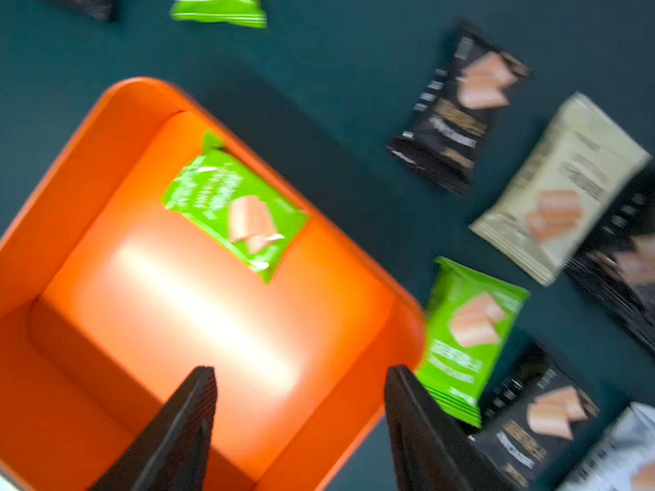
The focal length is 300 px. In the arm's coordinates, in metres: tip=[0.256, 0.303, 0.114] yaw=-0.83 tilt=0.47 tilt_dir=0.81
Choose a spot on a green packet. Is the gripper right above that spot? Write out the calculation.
Green packet: pixel (229, 202)
Where the gripper would land: (293, 302)
Offset right in the picture ≈ -0.039 m
Offset up in the picture ≈ 0.060 m
Picture right, in the arm's axes = (cos(yaw), sin(yaw)) = (cos(-0.83), sin(-0.83)) = (0.675, -0.738)
Picture up, in the arm's axes = (-sin(yaw), cos(yaw)) = (0.738, 0.675)
Move = offset right * picture right + offset up * picture up = -0.039 * (0.675, -0.738) + 0.060 * (0.738, 0.675) = (0.018, 0.069) m
Goal = tip + move = (0.256, 0.303) + (0.018, 0.069) = (0.274, 0.372) m
Distance to move = sqrt(0.018^2 + 0.069^2) = 0.071 m
Lined up (within 0.02 m)? 0.071 >= 0.02, so no
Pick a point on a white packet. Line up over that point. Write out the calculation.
White packet: pixel (585, 159)
Where the gripper would land: (293, 302)
Offset right in the picture ≈ 0.173 m
Offset up in the picture ≈ 0.086 m
Picture right, in the arm's axes = (cos(yaw), sin(yaw)) = (cos(-0.83), sin(-0.83)) = (0.675, -0.738)
Picture up, in the arm's axes = (-sin(yaw), cos(yaw)) = (0.738, 0.675)
Move = offset right * picture right + offset up * picture up = 0.173 * (0.675, -0.738) + 0.086 * (0.738, 0.675) = (0.180, -0.070) m
Goal = tip + move = (0.256, 0.303) + (0.180, -0.070) = (0.436, 0.233) m
Distance to move = sqrt(0.180^2 + (-0.070)^2) = 0.193 m
Lined up before the move (within 0.02 m)? 0.193 >= 0.02, so no
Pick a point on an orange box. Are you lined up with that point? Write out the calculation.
Orange box: pixel (106, 299)
Where the gripper would land: (293, 302)
Offset right in the picture ≈ -0.127 m
Offset up in the picture ≈ -0.001 m
Picture right, in the arm's axes = (cos(yaw), sin(yaw)) = (cos(-0.83), sin(-0.83)) = (0.675, -0.738)
Picture up, in the arm's axes = (-sin(yaw), cos(yaw)) = (0.738, 0.675)
Move = offset right * picture right + offset up * picture up = -0.127 * (0.675, -0.738) + (-0.001) * (0.738, 0.675) = (-0.086, 0.093) m
Goal = tip + move = (0.256, 0.303) + (-0.086, 0.093) = (0.170, 0.396) m
Distance to move = sqrt((-0.086)^2 + 0.093^2) = 0.127 m
Lined up (within 0.02 m)? 0.127 >= 0.02, so no
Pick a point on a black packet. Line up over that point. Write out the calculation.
Black packet: pixel (462, 101)
Where the gripper would land: (293, 302)
Offset right in the picture ≈ 0.101 m
Offset up in the picture ≈ 0.118 m
Picture right, in the arm's axes = (cos(yaw), sin(yaw)) = (cos(-0.83), sin(-0.83)) = (0.675, -0.738)
Picture up, in the arm's axes = (-sin(yaw), cos(yaw)) = (0.738, 0.675)
Move = offset right * picture right + offset up * picture up = 0.101 * (0.675, -0.738) + 0.118 * (0.738, 0.675) = (0.155, 0.005) m
Goal = tip + move = (0.256, 0.303) + (0.155, 0.005) = (0.411, 0.308) m
Distance to move = sqrt(0.155^2 + 0.005^2) = 0.155 m
Lined up before the move (within 0.02 m)? 0.155 >= 0.02, so no
